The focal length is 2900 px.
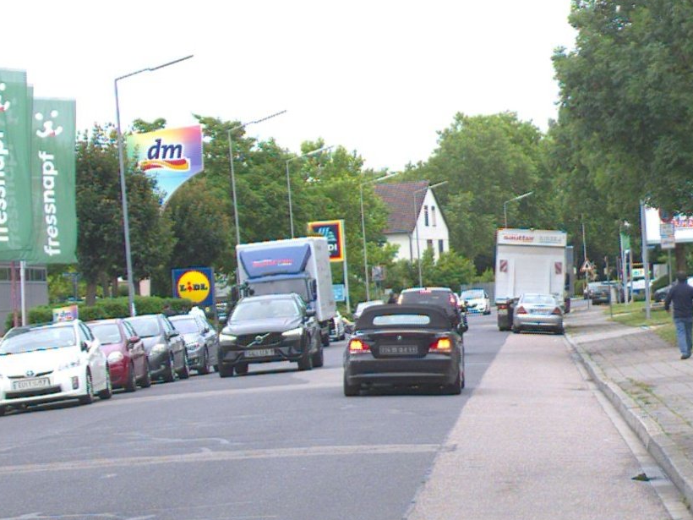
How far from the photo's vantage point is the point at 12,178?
58.8 meters

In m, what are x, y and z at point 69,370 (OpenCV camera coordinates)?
(-4.69, 1.87, 49.45)

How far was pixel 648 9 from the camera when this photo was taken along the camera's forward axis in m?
68.0

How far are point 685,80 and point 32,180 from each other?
1433 centimetres

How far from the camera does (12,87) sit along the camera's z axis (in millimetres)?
58977

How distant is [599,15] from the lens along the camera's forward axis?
2651 inches

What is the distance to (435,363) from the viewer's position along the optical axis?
4183 cm

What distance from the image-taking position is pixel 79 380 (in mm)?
49488

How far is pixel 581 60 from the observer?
65843mm

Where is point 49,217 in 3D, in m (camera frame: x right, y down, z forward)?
(-6.32, -0.89, 62.22)

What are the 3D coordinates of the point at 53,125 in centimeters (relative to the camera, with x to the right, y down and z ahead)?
(-628, -286, 6274)

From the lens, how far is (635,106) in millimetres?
64493

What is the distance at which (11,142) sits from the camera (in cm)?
5886

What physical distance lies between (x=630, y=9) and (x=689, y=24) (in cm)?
241
